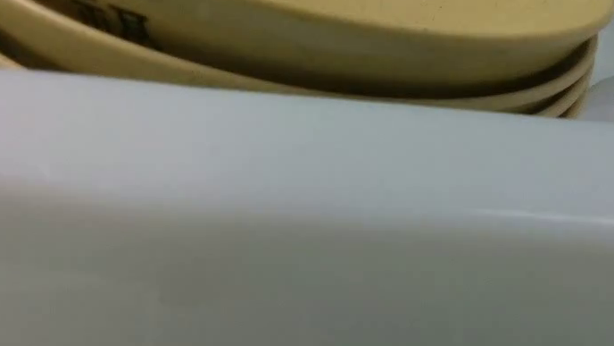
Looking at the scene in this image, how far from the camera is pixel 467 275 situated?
0.127 metres

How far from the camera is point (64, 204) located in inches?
4.76

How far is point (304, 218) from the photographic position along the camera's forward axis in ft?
0.396

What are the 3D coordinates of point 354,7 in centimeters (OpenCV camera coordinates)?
(2.0, -6.7, 33.4)

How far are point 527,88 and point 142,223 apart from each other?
129 mm

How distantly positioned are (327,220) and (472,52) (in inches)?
3.58

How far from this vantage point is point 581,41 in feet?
0.713

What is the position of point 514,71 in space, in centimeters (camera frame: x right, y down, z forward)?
(5.4, -2.7, 21.0)

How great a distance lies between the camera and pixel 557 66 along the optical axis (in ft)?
0.738

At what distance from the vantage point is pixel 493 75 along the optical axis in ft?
0.678

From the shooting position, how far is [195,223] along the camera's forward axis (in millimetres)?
122

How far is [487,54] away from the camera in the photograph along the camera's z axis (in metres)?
0.199
